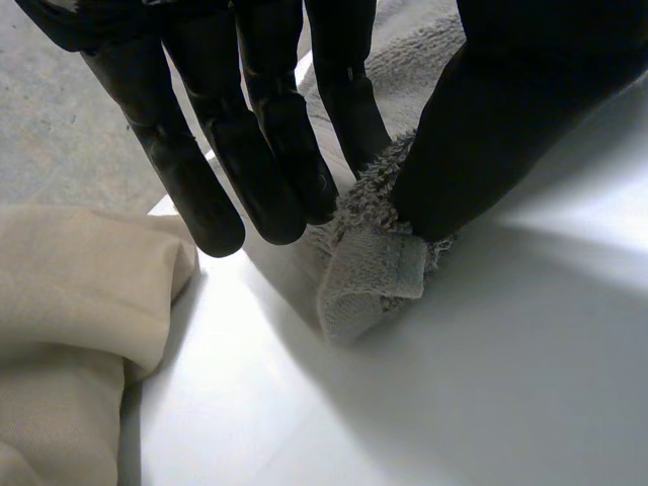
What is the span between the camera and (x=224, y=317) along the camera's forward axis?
0.668 feet

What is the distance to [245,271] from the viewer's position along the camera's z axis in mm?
220

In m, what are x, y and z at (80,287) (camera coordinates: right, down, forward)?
(-0.111, 0.018, 0.179)

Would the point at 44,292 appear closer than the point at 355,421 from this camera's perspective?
No

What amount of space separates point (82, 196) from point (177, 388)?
1.582 ft

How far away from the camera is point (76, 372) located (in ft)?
0.54

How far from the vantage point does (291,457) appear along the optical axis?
0.429 feet

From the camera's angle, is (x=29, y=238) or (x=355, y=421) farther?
(x=29, y=238)

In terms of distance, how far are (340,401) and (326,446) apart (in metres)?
0.01

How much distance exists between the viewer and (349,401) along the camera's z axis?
0.13m

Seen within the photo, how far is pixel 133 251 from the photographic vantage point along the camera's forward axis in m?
0.21

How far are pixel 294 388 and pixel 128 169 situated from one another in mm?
529

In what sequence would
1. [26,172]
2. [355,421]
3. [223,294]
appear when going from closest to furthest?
[355,421] < [223,294] < [26,172]

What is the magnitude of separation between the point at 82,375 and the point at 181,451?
0.05 m

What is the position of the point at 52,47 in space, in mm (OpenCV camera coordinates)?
(-345, -252, 498)

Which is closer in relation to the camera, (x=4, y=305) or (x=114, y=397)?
(x=4, y=305)

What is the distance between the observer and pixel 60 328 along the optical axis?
0.518 ft

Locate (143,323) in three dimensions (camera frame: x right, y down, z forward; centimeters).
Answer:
(-8.9, 3.8, 19.3)

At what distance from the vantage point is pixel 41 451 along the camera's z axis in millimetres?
133

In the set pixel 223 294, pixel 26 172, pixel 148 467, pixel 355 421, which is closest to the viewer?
pixel 355 421

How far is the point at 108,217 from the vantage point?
0.692 feet

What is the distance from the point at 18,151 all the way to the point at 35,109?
0.06 meters

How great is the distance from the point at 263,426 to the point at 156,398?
7.1 cm
